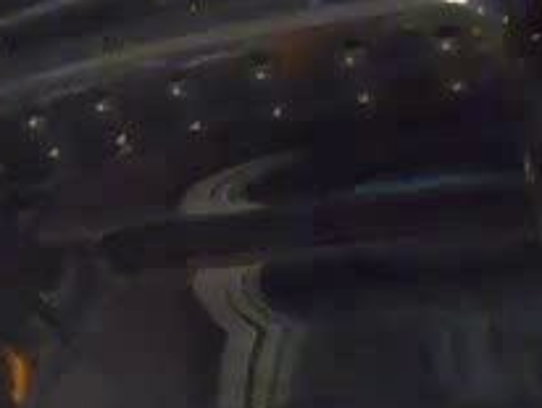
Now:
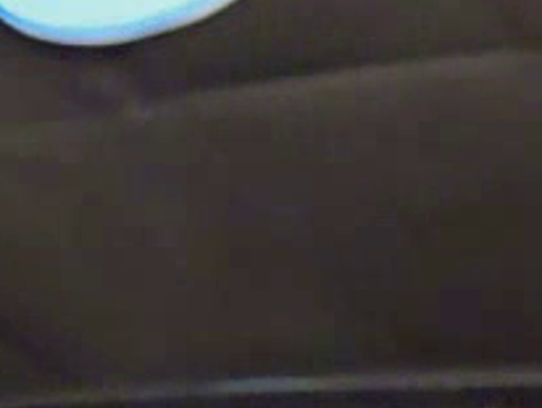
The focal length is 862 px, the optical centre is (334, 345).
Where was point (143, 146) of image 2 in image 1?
out of view
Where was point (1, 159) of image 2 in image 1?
out of view
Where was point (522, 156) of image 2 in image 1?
out of view
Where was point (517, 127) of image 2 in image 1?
out of view
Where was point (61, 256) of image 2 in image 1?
out of view
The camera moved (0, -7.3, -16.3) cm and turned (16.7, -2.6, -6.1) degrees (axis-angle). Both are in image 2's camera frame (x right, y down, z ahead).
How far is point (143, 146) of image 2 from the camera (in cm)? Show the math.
In image 1: out of view, so can't triangulate
Depth by eye ≈ 63.5 cm
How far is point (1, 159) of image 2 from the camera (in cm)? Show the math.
In image 1: out of view, so can't triangulate
Depth by eye ≈ 66.3 cm
